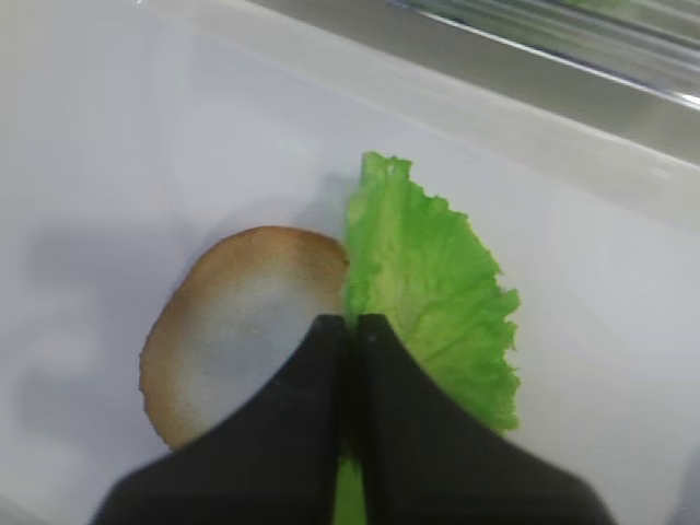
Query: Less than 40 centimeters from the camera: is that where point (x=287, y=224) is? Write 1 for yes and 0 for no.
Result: 1
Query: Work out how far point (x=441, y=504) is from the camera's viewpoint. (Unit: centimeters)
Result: 5.0 centimeters
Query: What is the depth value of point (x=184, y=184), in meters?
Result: 0.213 meters
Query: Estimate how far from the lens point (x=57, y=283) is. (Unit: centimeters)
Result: 22.1 centimeters
